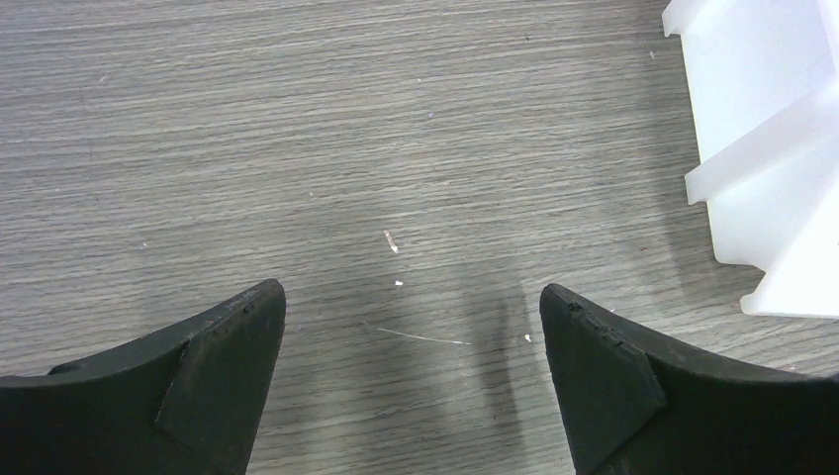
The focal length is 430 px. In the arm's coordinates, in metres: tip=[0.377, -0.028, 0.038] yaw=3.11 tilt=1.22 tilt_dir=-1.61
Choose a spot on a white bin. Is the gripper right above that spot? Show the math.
White bin: at (759, 44)
Where the gripper would land: (411, 305)
Offset right in the image ≈ 0.125 m
Offset up in the image ≈ 0.085 m
Image right, in the arm's axes = (cos(yaw), sin(yaw)) = (cos(3.11), sin(3.11)) = (-1.000, 0.032)
Image up, in the arm's axes = (-sin(yaw), cos(yaw)) = (-0.032, -1.000)
Move = offset right · image right + offset up · image up = 0.125 · (-1.000, 0.032) + 0.085 · (-0.032, -1.000) = (-0.128, -0.081) m
Goal = tip + move = (0.377, -0.028) + (-0.128, -0.081) = (0.249, -0.109) m
Distance to move = √((-0.128)² + (-0.081)²) = 0.151 m
Lined up (within 0.02 m)? 0.151 ≥ 0.02, so no
